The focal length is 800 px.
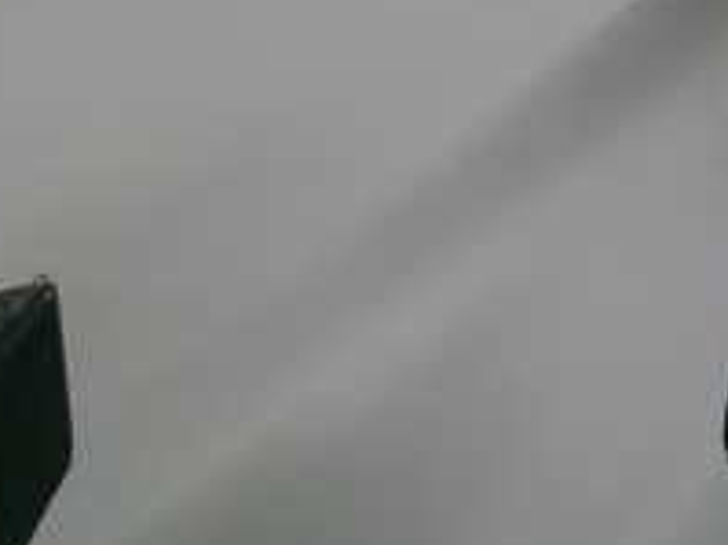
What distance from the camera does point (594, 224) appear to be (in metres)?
0.17

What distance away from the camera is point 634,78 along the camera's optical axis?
19.7cm

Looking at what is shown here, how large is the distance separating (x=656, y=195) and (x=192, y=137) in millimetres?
104

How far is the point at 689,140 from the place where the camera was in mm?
187

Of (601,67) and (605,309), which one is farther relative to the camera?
(601,67)

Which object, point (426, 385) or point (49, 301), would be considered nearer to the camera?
point (49, 301)

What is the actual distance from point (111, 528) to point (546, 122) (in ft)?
0.42

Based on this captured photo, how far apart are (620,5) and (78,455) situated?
0.17 metres

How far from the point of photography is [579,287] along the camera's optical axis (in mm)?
163

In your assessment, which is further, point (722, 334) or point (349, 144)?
point (349, 144)

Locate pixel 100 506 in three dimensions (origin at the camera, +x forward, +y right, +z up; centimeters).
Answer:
(13.4, -4.5, -4.0)

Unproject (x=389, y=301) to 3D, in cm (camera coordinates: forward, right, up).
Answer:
(15.9, 0.5, -0.6)

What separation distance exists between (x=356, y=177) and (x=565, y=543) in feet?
0.28

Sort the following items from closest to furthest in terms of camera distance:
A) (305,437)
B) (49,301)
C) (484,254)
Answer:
1. (49,301)
2. (305,437)
3. (484,254)

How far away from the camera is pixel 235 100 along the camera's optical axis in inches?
7.36

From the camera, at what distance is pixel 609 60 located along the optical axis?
0.20 meters

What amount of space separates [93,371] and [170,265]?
0.089ft

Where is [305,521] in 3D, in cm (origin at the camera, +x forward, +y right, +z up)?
(13.5, -1.0, -4.2)

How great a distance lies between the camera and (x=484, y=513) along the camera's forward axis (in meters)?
0.14

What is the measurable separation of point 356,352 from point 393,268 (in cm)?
2.1

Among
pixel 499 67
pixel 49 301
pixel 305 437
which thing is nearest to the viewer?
pixel 49 301

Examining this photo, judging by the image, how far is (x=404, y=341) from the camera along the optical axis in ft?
0.51

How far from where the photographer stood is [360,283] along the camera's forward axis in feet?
0.53
